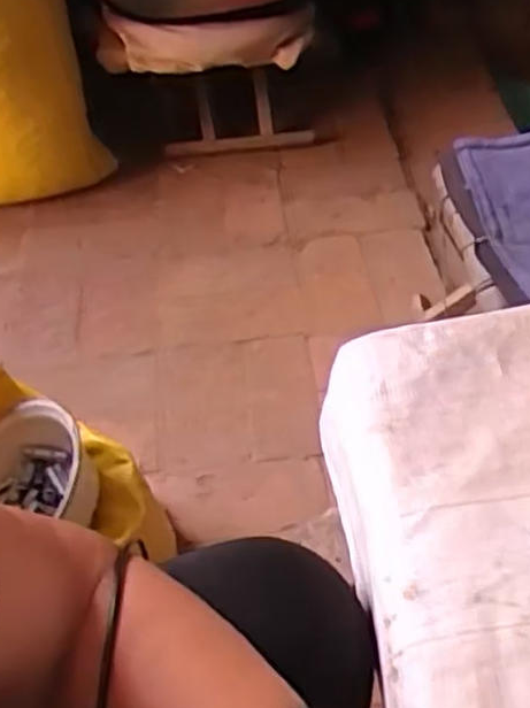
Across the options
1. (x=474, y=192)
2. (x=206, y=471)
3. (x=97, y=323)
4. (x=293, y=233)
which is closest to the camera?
(x=474, y=192)

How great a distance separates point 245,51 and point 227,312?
0.436 meters

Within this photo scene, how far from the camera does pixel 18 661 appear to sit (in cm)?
40.8

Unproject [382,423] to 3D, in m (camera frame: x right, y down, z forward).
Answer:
(0.075, 0.045, 0.538)

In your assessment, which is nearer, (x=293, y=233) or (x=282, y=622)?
(x=282, y=622)

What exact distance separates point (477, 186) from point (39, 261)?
2.601 ft

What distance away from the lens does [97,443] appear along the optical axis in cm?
85.6

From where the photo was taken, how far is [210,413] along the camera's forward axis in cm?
122.9

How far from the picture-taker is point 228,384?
4.187 ft

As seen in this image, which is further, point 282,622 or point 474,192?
point 474,192

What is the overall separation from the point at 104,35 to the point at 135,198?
30.1cm

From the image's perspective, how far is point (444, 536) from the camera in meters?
0.481

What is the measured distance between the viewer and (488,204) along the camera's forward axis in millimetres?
1036

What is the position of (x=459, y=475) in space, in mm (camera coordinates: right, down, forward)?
(118, 74, 507)

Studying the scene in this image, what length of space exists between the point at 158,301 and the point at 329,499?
481mm

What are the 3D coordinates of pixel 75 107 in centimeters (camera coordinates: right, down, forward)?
(-30.4, -39.6, 143.1)

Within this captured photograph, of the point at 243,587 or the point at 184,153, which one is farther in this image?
the point at 184,153

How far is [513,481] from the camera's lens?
0.504 meters

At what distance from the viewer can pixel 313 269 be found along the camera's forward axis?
1423 mm

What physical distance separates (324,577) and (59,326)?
3.250 ft

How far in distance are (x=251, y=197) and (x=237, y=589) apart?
3.707ft

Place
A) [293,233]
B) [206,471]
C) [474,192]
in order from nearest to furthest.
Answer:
[474,192] → [206,471] → [293,233]

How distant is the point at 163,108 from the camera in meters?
1.579
